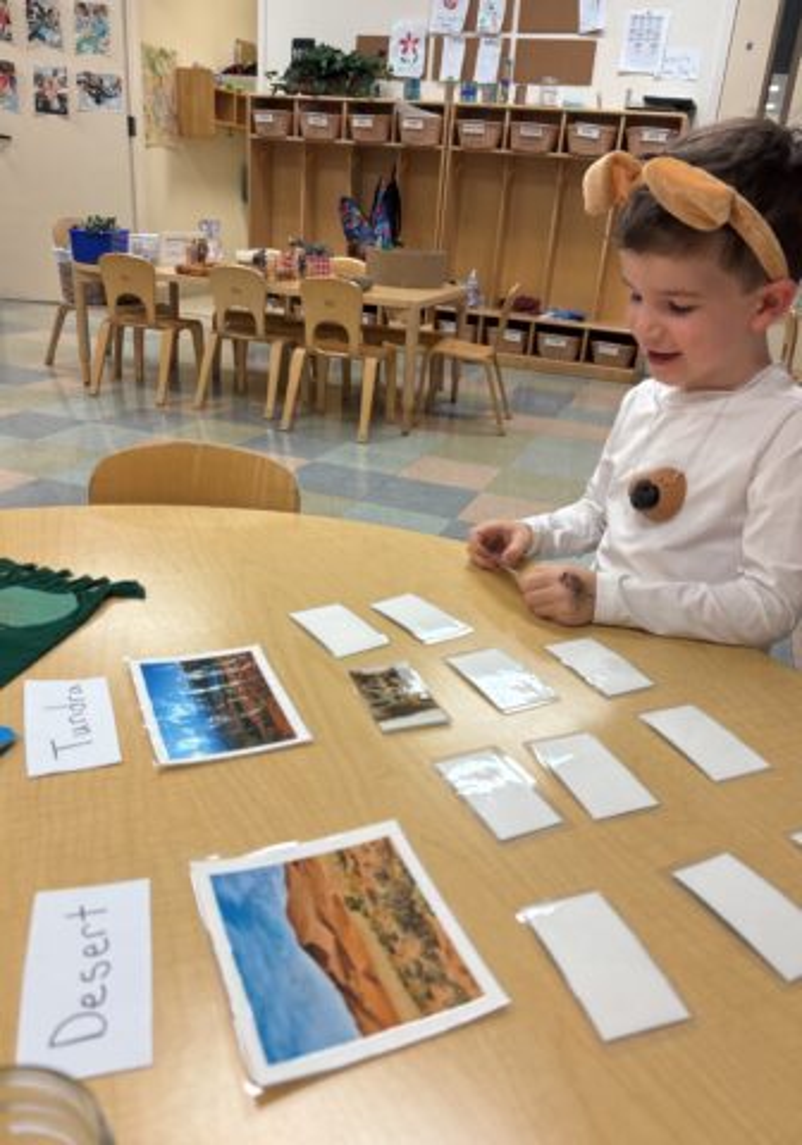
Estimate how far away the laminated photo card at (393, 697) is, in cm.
90.1
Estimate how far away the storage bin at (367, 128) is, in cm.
612.1
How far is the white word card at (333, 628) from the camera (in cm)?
102.1
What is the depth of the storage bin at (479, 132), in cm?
589.8
